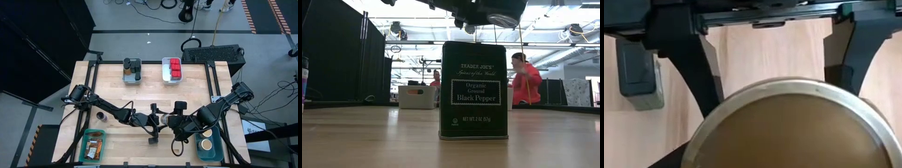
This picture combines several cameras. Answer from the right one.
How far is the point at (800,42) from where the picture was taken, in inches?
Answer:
15.4 in.
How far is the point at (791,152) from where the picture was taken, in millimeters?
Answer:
Maybe 73 mm.
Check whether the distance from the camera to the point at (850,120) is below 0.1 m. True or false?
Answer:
true
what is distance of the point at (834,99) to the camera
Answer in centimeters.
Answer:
Roughly 7.3 cm from the viewpoint.
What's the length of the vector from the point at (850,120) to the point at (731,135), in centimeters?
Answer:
Approximately 3.2 cm.
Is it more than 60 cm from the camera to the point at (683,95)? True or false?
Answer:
false
